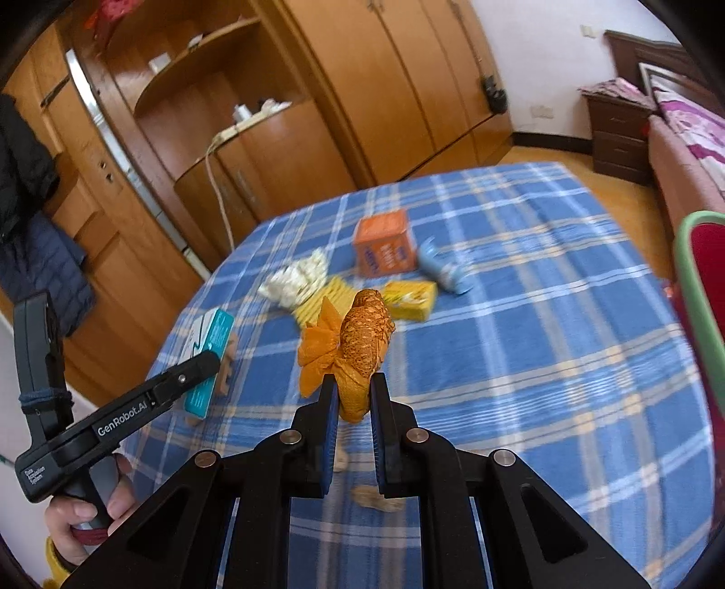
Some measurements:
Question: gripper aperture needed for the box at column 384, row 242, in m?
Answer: 0.053

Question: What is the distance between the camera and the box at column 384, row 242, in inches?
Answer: 9.3

